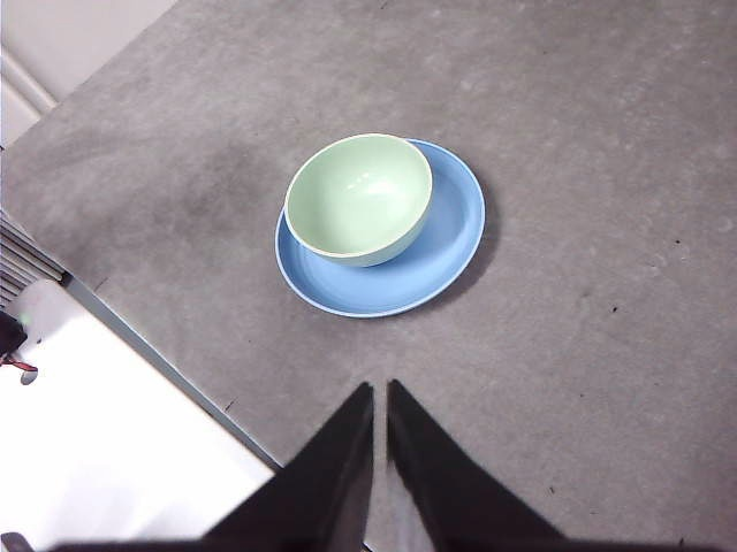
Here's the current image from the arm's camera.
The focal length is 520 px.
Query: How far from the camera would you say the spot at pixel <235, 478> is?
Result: ~0.419 m
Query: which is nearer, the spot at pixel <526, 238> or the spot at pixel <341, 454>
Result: the spot at pixel <341, 454>
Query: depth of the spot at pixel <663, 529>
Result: ~0.335 m
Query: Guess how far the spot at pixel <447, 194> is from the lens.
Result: ~0.488 m
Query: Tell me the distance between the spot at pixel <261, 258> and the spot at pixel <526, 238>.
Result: ~0.258 m
